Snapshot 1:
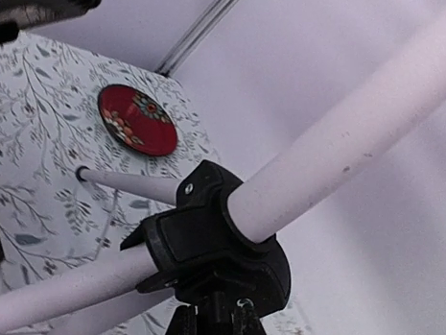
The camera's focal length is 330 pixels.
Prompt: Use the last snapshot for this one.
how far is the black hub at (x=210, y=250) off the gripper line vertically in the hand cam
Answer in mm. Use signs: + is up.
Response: 22

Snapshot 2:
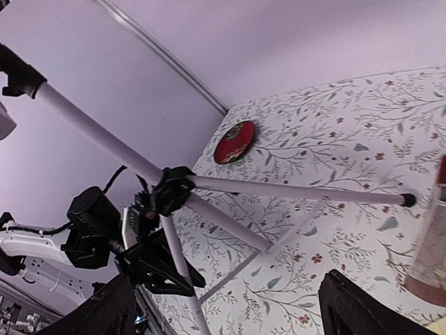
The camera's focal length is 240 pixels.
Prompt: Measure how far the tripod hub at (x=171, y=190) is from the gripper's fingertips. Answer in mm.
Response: 154

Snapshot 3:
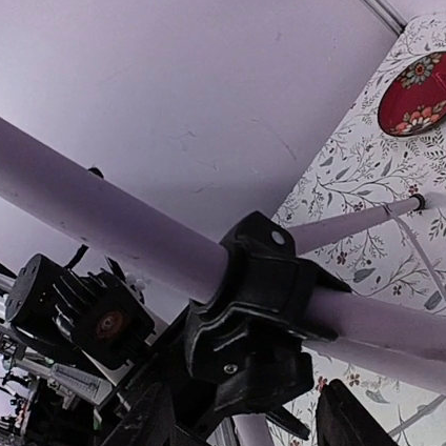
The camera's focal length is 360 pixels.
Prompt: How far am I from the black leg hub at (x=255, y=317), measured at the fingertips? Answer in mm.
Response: 25

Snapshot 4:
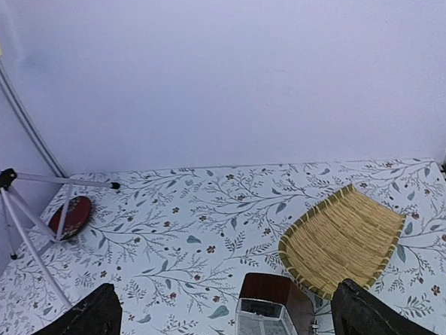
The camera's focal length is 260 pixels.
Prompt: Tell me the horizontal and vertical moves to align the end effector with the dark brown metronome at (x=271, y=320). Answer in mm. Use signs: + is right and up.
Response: 35, -88

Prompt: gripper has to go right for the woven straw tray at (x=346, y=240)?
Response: Yes

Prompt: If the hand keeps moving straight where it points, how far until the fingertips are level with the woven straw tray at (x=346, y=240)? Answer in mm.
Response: 231

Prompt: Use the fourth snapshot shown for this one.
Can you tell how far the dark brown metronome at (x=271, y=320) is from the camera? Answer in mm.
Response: 168

